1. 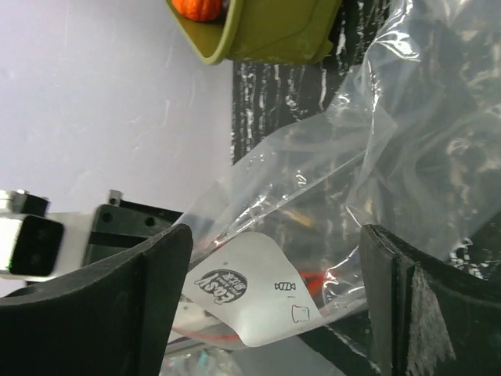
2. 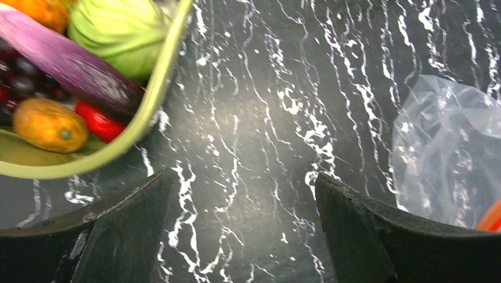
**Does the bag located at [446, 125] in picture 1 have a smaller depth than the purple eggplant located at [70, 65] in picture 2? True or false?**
False

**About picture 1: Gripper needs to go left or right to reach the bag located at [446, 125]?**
right

